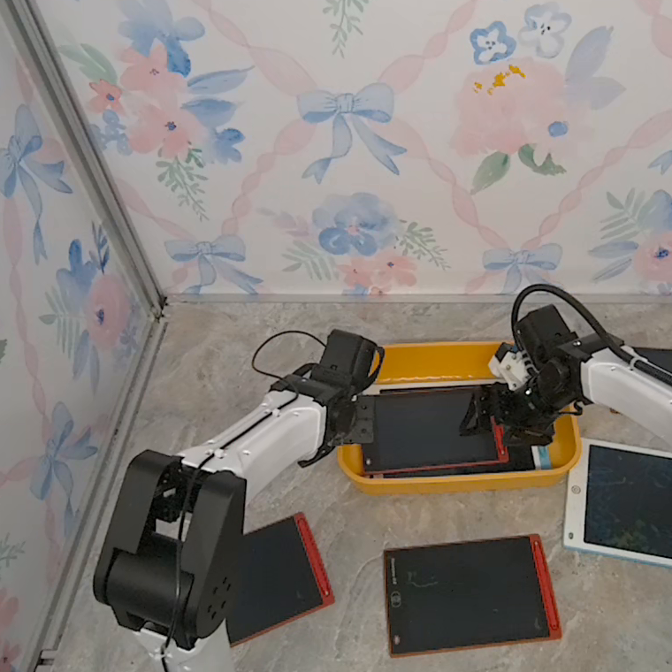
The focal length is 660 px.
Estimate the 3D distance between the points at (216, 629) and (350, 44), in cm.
76.3
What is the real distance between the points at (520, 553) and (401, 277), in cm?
55.3
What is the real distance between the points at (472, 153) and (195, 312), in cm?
58.1
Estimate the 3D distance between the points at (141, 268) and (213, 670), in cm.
81.8
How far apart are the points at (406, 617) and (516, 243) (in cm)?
65.7
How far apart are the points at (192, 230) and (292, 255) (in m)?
0.174
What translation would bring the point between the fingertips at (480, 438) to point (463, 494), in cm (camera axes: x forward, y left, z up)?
-2.0, 2.6, -8.2
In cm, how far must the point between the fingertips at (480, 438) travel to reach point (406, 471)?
12.3
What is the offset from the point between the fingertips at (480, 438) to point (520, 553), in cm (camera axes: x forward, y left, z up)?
-7.4, -5.0, -15.4
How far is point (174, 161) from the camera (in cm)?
104.4
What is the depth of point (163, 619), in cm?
49.3
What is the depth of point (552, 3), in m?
0.869
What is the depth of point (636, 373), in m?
0.705
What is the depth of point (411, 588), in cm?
89.0
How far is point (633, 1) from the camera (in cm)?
86.7
